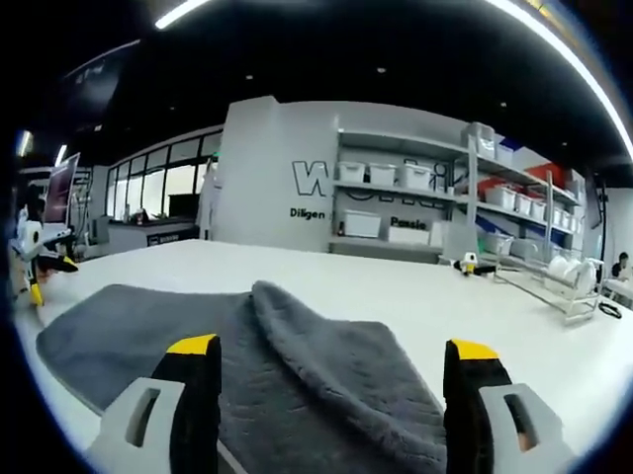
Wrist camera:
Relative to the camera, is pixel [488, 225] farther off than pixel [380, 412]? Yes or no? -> yes
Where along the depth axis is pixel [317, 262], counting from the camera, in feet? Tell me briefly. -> Approximately 2.6 feet.
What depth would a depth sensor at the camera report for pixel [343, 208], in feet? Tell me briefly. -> 8.6 feet, roughly.
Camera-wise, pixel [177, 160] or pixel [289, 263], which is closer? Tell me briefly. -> Pixel [289, 263], I think.
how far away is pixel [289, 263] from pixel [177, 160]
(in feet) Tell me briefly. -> Just about 14.3 feet.
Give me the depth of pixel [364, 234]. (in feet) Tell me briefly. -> Estimated at 7.4 feet.
